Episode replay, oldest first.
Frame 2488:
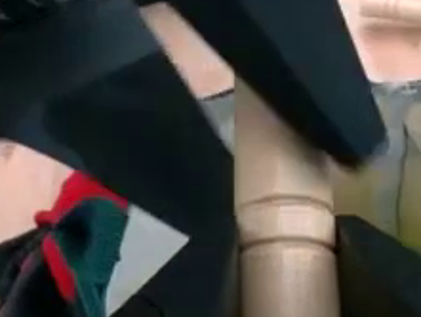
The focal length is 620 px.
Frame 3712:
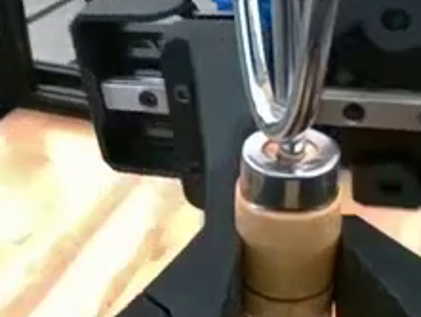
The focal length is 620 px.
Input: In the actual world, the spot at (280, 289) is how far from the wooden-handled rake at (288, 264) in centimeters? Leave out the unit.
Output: 0.5
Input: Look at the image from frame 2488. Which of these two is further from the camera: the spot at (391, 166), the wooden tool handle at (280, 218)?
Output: spot at (391, 166)
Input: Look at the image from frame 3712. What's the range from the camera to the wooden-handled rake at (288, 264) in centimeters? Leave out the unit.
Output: 9.4
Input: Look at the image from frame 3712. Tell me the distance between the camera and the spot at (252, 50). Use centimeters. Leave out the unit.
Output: 9.3
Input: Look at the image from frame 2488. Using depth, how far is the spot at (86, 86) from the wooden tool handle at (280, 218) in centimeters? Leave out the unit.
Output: 5.9
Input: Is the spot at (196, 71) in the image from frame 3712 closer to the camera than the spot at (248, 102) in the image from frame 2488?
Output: Nope.
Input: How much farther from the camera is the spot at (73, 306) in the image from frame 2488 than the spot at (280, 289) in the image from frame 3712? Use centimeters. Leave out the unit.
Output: 21.0
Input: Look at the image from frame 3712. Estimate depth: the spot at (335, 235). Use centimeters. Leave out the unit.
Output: 9.5
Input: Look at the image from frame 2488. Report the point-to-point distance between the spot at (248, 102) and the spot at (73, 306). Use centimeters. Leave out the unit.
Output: 22.6
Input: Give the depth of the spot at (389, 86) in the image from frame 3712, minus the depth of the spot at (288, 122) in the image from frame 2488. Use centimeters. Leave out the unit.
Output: 5.9
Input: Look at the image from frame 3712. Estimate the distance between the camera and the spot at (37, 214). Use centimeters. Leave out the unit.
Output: 50.1
